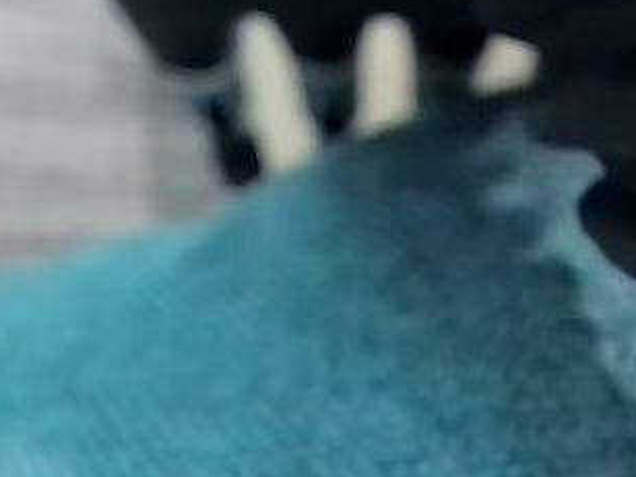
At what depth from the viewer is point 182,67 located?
0.12 meters

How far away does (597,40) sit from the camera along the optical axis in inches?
2.39

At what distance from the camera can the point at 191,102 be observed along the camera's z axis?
0.13m

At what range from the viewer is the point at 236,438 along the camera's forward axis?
86 millimetres

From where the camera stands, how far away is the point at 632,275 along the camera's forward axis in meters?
0.06

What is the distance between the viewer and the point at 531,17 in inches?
2.62

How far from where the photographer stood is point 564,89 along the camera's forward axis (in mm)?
65

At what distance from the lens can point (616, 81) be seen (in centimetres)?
5.8
